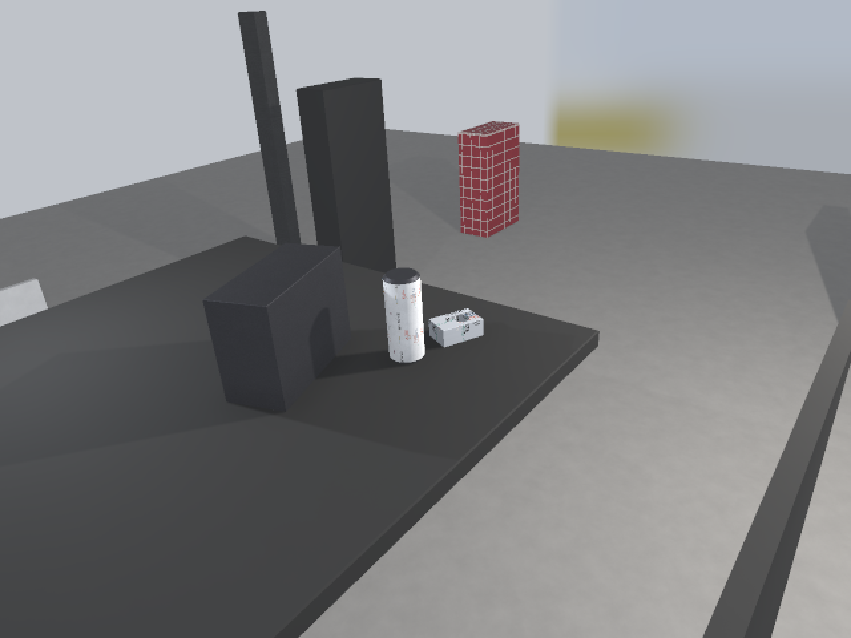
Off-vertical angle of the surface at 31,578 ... 90 deg
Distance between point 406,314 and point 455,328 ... 0.107 meters
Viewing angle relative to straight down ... 63 deg
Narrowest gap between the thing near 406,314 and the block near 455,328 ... 0.032 meters
